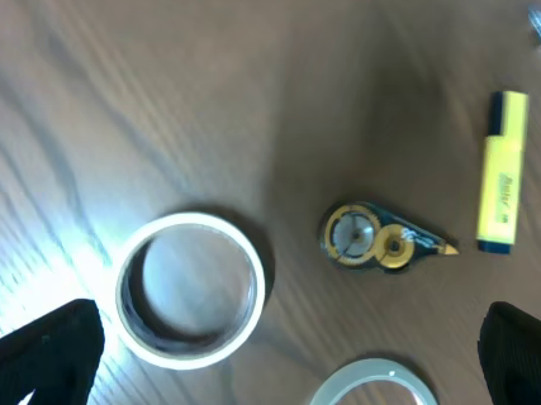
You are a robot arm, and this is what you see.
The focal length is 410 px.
**Trimming a strip off just one side edge, which side, left or right, would you crop to cut out the pen seen at (540, 19) but keep the tape roll seen at (176, 353)?**
right

**Turned a quarter turn clockwise, would the yellow-black correction tape dispenser seen at (370, 239) sit above the yellow highlighter seen at (508, 103) in the picture?**
yes

**If the gripper ignored the item closer to the image's bottom edge, which of the yellow-black correction tape dispenser seen at (370, 239) or the pen seen at (540, 19) would it pick?**
the pen

**Dragging a cursor across the photo from the right edge to the left edge, which would it pass first, the pen seen at (540, 19) or the yellow-black correction tape dispenser seen at (370, 239)?**
the pen

**From the camera's view, which side of the tape roll seen at (176, 353) should I push, right or left, to slide it toward the yellow highlighter seen at (508, 103)?**
left

**If the picture were flipped upside down, would the yellow highlighter seen at (508, 103) be above the pen seen at (540, 19)?**
yes

